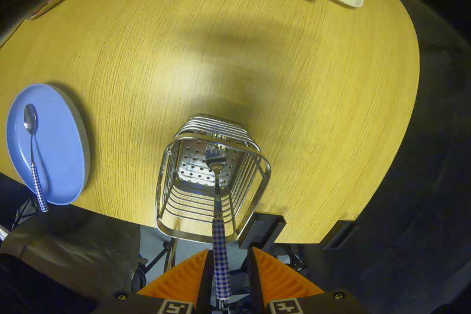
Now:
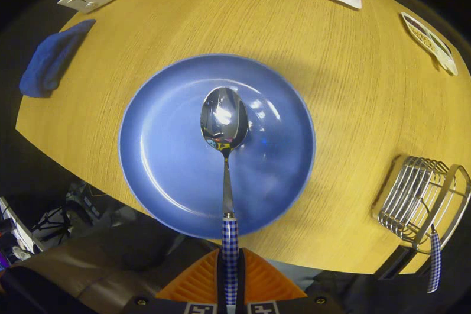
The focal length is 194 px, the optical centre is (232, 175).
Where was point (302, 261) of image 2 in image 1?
[139, 220]
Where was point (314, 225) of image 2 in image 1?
[128, 190]
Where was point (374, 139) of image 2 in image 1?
[156, 103]
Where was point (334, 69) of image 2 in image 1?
[113, 49]
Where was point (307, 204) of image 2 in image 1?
[114, 174]
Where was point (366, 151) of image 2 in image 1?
[149, 118]
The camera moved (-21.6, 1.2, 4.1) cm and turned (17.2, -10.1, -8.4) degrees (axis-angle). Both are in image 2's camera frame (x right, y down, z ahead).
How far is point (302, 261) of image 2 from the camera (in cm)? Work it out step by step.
In image 1: (139, 220)
Lens distortion: too large to triangulate
Estimated depth ≈ 23.2 cm
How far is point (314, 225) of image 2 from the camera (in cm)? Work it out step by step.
In image 1: (128, 190)
Lens distortion: too large to triangulate
Estimated depth ≈ 22.1 cm
